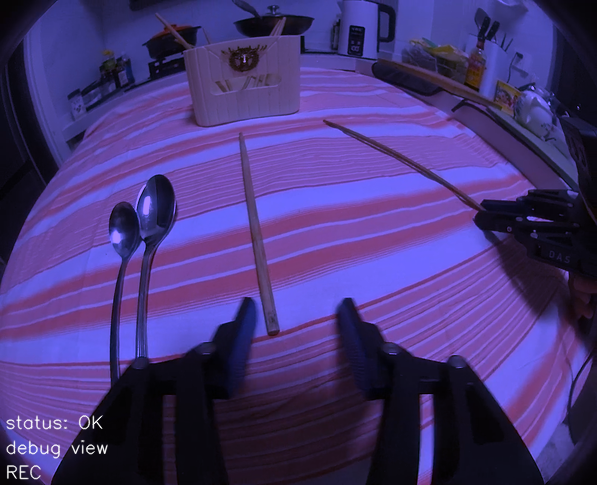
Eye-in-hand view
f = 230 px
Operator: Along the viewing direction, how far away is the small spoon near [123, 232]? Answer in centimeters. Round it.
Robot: 14
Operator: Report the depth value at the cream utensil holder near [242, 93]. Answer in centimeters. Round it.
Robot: 26
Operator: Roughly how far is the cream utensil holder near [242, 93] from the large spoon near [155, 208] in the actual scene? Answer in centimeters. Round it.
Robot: 21
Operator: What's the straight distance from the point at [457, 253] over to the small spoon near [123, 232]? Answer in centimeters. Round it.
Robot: 26
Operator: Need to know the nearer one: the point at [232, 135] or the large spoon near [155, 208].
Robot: large spoon near [155, 208]
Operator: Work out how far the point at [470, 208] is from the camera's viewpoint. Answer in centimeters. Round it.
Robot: 18
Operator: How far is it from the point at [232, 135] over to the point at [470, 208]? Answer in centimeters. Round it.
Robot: 28
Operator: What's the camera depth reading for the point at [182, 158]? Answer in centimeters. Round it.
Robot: 23
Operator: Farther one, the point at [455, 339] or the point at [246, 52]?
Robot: point at [246, 52]
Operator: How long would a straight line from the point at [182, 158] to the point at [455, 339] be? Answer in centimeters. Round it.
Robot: 30
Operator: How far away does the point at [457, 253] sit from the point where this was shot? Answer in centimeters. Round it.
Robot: 15
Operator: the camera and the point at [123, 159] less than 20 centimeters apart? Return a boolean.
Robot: false
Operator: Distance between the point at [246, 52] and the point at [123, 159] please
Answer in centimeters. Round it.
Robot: 22
